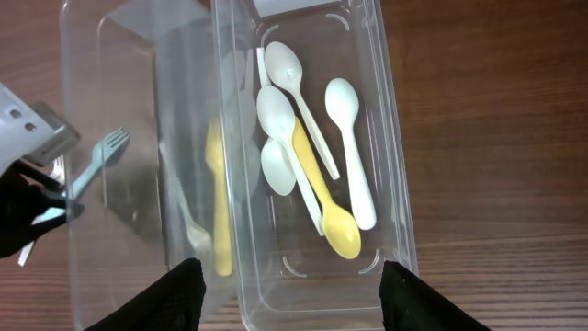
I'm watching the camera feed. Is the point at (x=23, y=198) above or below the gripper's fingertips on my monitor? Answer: above
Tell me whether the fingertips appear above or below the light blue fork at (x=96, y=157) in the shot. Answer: below
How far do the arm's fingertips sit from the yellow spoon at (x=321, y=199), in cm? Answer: 21.1 cm
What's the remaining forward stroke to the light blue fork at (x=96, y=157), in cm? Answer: 26.2 cm
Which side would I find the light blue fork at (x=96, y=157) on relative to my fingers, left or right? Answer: left
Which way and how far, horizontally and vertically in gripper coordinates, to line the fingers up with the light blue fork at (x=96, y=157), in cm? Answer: 24.2 cm to the left and 7.3 cm down
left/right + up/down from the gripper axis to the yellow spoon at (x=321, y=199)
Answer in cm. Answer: 2.9 cm to the right and 8.7 cm down
